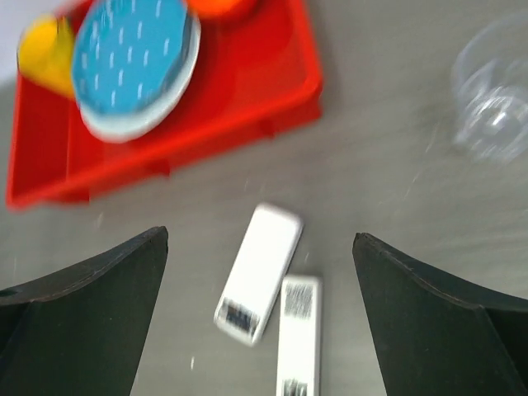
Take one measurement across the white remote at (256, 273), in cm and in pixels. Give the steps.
Physical span ≈ 5.3 cm
Endpoints: (233, 265), (280, 282)
Span in the image = √((280 − 233)² + (282 − 265)²) = 50 px
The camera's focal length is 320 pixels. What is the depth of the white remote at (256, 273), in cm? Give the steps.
Distance = focal length × physical span ÷ span in the image = 320 × 5.3 ÷ 50 = 33.9 cm
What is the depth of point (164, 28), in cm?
40.0
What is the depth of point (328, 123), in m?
0.348
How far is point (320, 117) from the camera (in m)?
0.353
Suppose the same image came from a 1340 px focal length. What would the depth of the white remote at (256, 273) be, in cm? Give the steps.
Distance = focal length × physical span ÷ span in the image = 1340 × 5.3 ÷ 50 = 142.0 cm
